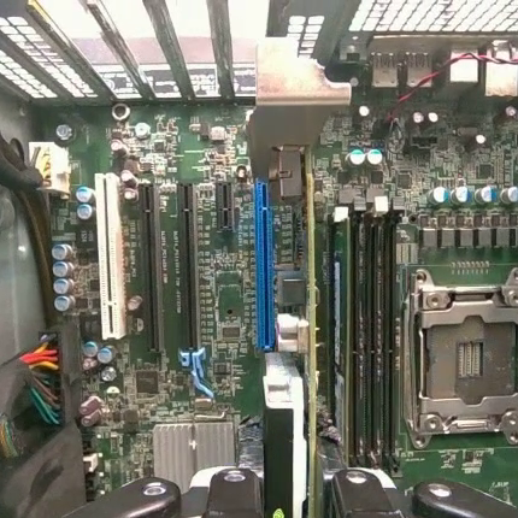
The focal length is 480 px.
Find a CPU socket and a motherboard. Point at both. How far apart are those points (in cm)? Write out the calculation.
CPU socket: at (470, 336), depth ≈ 26.7 cm
Motherboard: at (448, 193), depth ≈ 25.4 cm
Difference across the image ≈ 8.0 cm
Depth difference = 26.7 − 25.4 = 1.3 cm
Straight-line distance = √(difference across the image² + depth difference²) = √(8.0² + 1.3²) = 8.1 cm
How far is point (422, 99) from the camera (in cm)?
25.2
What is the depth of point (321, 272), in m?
0.263
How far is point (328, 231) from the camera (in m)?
0.261
